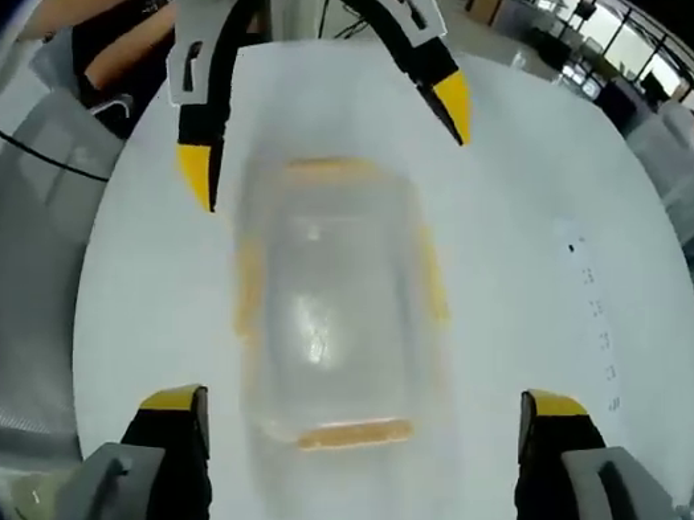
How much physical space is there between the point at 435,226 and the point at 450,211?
30 mm

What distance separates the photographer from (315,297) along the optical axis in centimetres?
22.7

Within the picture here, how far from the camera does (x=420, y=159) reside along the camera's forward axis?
30.0 centimetres

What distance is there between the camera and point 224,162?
281 mm

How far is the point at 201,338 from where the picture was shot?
0.205 meters

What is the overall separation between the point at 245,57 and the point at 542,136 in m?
0.551

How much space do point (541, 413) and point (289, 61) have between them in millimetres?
534

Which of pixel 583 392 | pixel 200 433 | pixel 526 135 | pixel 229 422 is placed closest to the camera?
pixel 200 433

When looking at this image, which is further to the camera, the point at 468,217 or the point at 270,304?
the point at 468,217

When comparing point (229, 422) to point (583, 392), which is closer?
point (229, 422)

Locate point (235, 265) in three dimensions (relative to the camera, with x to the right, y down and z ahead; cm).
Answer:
(-9.8, 0.4, 23.3)

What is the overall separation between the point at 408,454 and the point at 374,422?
0.041 m

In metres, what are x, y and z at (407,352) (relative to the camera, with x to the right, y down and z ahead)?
(0.048, 0.074, 0.213)

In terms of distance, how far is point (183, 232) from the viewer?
0.243 metres

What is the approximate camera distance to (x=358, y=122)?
12.60 inches

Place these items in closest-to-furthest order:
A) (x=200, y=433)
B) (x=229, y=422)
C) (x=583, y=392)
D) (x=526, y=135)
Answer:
(x=200, y=433) → (x=229, y=422) → (x=583, y=392) → (x=526, y=135)

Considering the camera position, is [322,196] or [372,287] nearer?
[372,287]

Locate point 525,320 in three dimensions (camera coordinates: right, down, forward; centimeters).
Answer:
(17.4, 5.8, 23.0)

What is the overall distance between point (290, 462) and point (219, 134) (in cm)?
22.6

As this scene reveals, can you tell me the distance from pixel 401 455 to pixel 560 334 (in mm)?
205

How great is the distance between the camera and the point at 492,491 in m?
0.161

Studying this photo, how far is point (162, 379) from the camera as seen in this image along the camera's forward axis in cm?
18.5

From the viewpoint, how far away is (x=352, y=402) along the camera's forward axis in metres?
0.194
